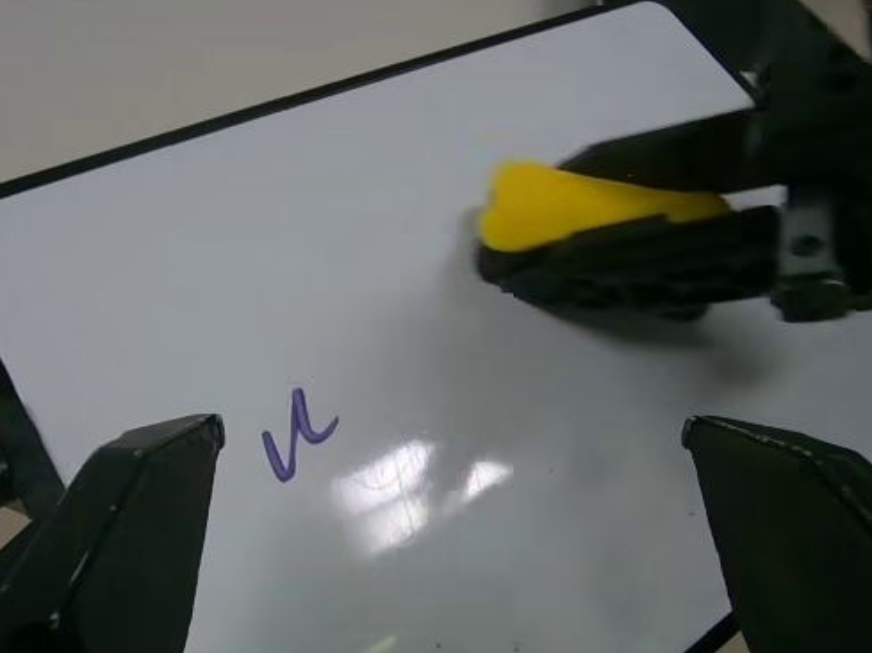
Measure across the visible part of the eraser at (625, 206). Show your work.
Actual size ≈ 6.4 cm
Opposite edges: (484, 206), (728, 206)
Apparent size = 728 − 484 = 244 px
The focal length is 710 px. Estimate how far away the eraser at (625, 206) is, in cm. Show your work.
Depth = focal length × actual size ÷ apparent size = 710 × 6.4 ÷ 244 = 18.6 cm
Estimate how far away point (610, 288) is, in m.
0.185
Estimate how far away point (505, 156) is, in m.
0.215
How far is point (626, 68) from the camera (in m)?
0.241
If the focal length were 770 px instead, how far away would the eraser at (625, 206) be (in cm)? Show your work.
Depth = focal length × actual size ÷ apparent size = 770 × 6.4 ÷ 244 = 20.2 cm
